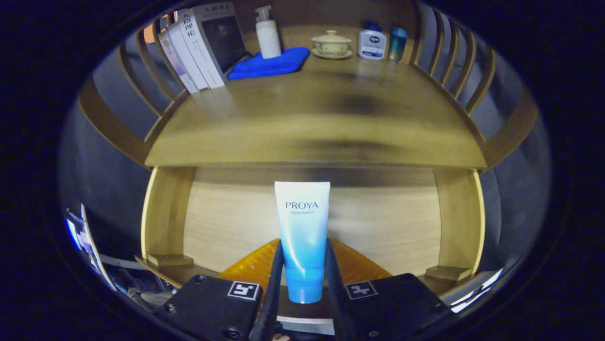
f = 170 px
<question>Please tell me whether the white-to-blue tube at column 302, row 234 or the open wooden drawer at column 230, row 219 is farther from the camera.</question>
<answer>open wooden drawer</answer>
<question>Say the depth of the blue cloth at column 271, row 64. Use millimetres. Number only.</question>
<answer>240</answer>
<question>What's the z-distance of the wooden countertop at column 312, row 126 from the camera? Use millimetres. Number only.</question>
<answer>174</answer>
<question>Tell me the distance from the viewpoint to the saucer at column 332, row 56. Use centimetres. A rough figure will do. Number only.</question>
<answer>26</answer>
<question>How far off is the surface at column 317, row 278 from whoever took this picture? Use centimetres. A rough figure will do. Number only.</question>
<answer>11</answer>
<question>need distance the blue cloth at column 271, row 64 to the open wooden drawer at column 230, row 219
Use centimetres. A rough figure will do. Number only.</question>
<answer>33</answer>
